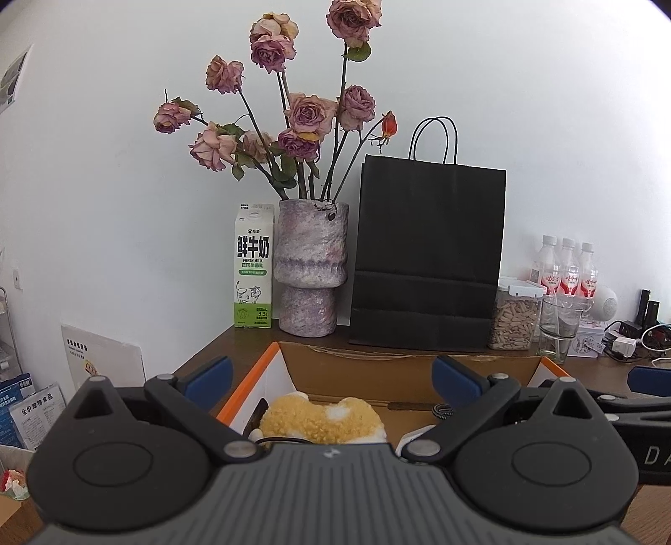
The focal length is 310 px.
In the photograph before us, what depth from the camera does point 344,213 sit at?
537 millimetres

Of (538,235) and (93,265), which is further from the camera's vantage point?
(93,265)

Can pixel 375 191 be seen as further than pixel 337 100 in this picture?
Yes

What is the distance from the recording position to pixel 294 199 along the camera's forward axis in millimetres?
512

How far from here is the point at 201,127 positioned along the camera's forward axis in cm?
62.7

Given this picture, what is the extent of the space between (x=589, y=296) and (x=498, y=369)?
441mm

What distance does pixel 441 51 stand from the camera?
53.0cm

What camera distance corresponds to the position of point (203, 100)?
612mm

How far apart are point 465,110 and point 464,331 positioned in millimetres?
458

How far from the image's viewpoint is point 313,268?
52.8 cm

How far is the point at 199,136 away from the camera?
0.412m

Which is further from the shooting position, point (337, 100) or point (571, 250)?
point (571, 250)

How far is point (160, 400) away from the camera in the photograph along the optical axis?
0.251 feet

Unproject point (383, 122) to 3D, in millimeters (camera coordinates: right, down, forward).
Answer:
(70, -217, 389)

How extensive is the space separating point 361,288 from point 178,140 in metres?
0.559

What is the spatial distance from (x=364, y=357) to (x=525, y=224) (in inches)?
19.51

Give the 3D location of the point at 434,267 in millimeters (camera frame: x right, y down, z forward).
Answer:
(172, -22, 514)

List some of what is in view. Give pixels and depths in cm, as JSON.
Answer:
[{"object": "open cardboard box", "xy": [360, 366], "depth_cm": 34.3}, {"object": "yellow plush toy", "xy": [323, 420], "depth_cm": 23.0}, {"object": "black paper bag", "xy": [427, 255], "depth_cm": 51.4}, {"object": "milk carton", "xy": [253, 266], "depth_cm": 56.7}]
